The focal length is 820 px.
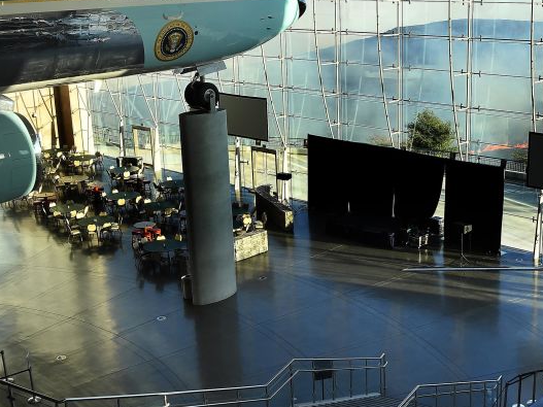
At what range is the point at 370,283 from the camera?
1818cm

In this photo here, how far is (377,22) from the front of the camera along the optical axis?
2177cm

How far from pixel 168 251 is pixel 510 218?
8.76 m

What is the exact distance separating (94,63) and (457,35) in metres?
10.7

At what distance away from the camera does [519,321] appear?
15761mm

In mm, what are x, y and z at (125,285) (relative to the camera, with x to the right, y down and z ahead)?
(-3167, 1802, 18431)

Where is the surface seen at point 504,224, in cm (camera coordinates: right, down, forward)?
(609, 54, 2102)

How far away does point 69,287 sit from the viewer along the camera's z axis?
60.8 feet

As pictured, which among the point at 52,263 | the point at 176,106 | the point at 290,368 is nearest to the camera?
the point at 290,368

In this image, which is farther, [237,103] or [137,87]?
[137,87]

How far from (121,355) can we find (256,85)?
13.0 m

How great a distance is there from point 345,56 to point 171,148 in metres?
9.91

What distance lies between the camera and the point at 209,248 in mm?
16969

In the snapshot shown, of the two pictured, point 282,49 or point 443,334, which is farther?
point 282,49

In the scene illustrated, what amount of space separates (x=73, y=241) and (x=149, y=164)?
30.0 ft

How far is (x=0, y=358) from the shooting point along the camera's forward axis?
15298 millimetres

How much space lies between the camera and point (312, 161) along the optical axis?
23693 millimetres

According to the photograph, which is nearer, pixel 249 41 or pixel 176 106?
pixel 249 41

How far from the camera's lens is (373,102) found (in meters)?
23.9

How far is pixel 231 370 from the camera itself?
1421 cm

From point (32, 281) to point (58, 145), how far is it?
14515 mm

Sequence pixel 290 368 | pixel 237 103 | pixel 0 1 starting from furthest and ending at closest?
1. pixel 237 103
2. pixel 290 368
3. pixel 0 1

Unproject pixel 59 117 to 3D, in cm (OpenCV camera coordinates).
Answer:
(-804, -327, 3254)
